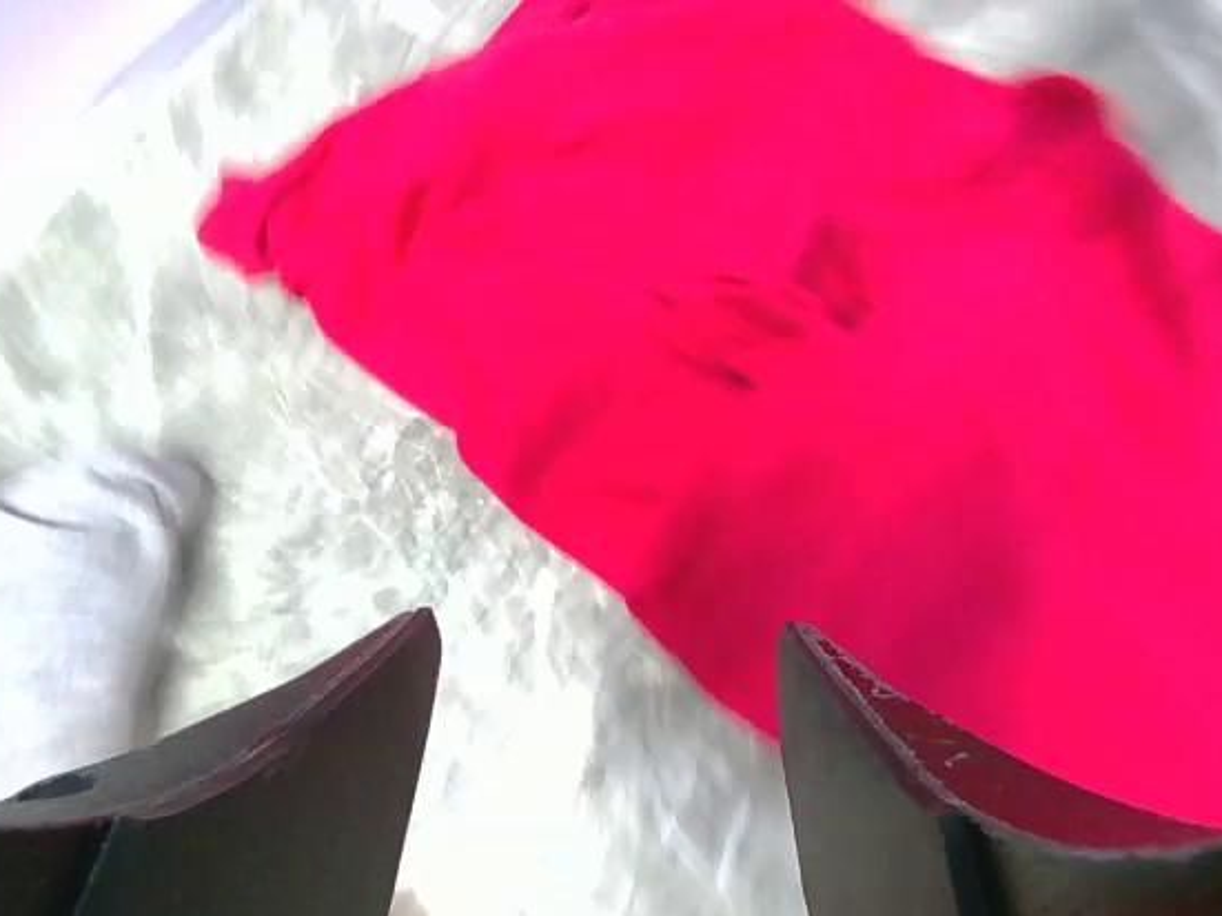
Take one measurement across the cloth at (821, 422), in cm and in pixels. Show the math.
Physical size: about 22.8 cm
Edge pixels: (652, 631), (1092, 91)
Apparent size = sqrt((1092 - 652)^2 + (631 - 91)^2) = 697 px
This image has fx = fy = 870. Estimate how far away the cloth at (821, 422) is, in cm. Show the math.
Depth = focal length * physical size / apparent size = 870 * 22.8 / 697 = 28.5 cm
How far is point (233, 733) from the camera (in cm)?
9.3
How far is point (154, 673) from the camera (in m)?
0.29
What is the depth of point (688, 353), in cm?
27.8
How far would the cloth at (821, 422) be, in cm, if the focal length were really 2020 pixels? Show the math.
Depth = focal length * physical size / apparent size = 2020 * 22.8 / 697 = 66.1 cm
